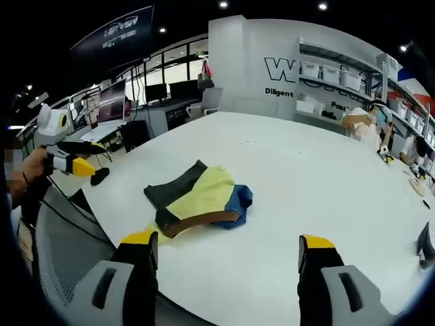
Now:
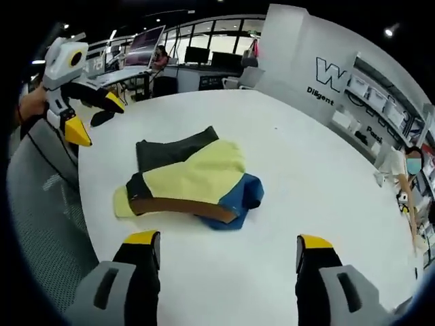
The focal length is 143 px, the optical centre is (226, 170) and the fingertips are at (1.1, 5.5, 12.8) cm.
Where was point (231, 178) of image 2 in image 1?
[227, 191]
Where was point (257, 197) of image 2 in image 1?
[249, 197]
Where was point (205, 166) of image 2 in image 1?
[207, 189]
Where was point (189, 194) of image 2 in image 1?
[204, 209]
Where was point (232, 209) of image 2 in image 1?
[235, 211]
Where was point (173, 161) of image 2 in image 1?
[183, 193]
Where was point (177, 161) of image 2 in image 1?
[186, 192]
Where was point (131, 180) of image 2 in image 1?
[157, 216]
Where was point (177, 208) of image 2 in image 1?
[197, 222]
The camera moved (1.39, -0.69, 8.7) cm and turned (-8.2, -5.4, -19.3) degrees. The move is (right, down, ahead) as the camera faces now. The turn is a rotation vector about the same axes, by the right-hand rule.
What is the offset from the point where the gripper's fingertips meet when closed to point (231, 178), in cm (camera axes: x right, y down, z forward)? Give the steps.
Same point in image 1: (227, 191)
Lens distortion: small
Without the rotation = (227, 191) rotated by (8.2, 5.4, 19.3) degrees = (237, 172)
Parallax in x = 237 - 231 = 6 px, too small to triangulate
Depth ≈ 19.2 cm
Right of the camera = (x - centre x) * depth / focal length = (231 - 226) * 19.2 / 143 = 0.7 cm
Down from the camera = (y - centre y) * depth / focal length = (178 - 170) * 19.2 / 143 = 1.1 cm
Offset = (right, down, depth) - fingertips = (0.7, 1.1, 19.2) - (1.1, 5.5, 12.8) = (-0.4, -4.4, 6.4) cm
Between the fingers? no
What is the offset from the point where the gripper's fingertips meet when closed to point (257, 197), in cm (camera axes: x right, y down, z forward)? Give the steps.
Same point in image 1: (249, 197)
Lens distortion: small
Without the rotation = (249, 197) rotated by (8.2, 5.4, 19.3) degrees = (255, 185)
Parallax in y = 185 - 197 = -12 px
Pixels from centre = 185 - 170 = 15 px
Depth = (focal length * move down - pixels from centre * move ahead) / parallax = (143 * (-0.69) - 15 * 8.7) / (-12) = (-98.67 - 130.5) / (-12) = -229.17 / (-12) = 19.1 cm
Right of the camera ≈ 4.4 cm
Down from the camera ≈ 3.7 cm
Offset = (right, down, depth) - fingertips = (4.4, 3.7, 19.1) - (1.1, 5.5, 12.8) = (3.3, -1.8, 6.3) cm
Between the fingers? no
